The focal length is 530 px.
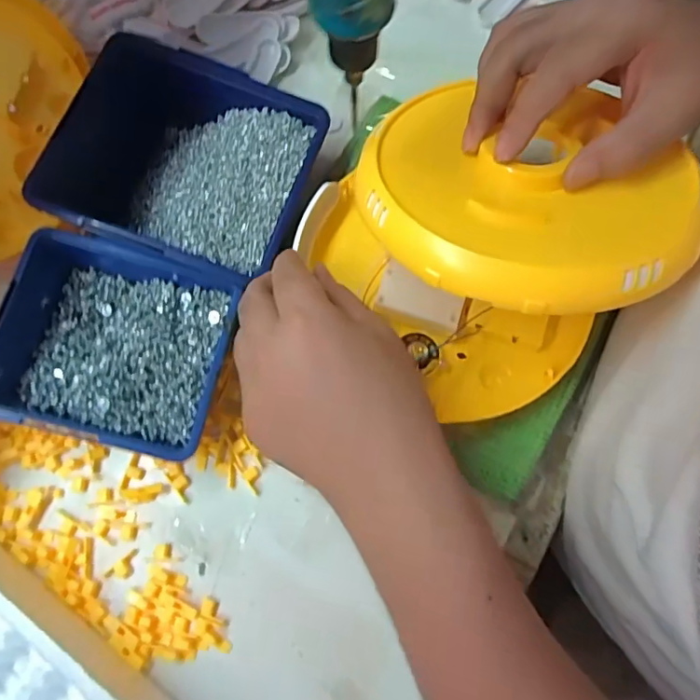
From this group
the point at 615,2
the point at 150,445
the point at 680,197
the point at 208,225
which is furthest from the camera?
the point at 208,225

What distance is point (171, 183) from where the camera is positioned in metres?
0.375

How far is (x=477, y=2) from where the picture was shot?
0.442 meters

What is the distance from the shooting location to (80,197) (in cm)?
46.7

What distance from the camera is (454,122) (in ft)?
1.018

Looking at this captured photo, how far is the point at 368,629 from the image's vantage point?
0.332 m

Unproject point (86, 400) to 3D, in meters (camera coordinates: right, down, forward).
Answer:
(-0.165, 0.030, 0.324)

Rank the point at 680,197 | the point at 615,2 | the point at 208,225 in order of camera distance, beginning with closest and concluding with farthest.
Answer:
the point at 615,2 < the point at 680,197 < the point at 208,225

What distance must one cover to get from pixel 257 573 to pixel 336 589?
0.051m

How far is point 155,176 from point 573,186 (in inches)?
11.94

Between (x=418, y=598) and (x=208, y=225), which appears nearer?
(x=418, y=598)

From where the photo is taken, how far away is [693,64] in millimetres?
249

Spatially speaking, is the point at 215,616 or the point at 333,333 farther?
the point at 215,616

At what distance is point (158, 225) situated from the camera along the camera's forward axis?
0.366 m

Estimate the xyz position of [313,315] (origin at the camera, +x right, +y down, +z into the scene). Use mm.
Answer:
(-18, -17, 249)

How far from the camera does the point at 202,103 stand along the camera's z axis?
0.380 m

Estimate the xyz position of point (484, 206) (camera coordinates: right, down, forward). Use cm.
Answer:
(6.6, -7.3, 26.2)

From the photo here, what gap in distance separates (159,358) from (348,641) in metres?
0.207

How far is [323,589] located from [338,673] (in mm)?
46

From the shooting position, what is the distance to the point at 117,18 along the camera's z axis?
1.382 feet

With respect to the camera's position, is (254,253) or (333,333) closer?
(333,333)

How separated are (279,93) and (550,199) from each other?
204 millimetres

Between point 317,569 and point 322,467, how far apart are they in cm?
12.1
